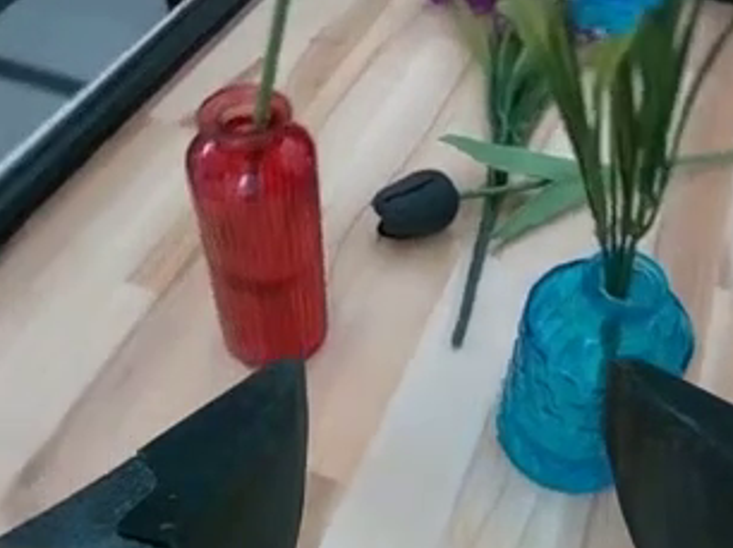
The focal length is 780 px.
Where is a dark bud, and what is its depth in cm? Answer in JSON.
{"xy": [415, 202], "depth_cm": 40.8}
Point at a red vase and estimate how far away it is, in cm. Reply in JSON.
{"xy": [257, 223], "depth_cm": 30.0}
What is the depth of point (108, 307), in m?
0.39
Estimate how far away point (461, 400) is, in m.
0.36
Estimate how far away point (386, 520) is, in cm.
32.2
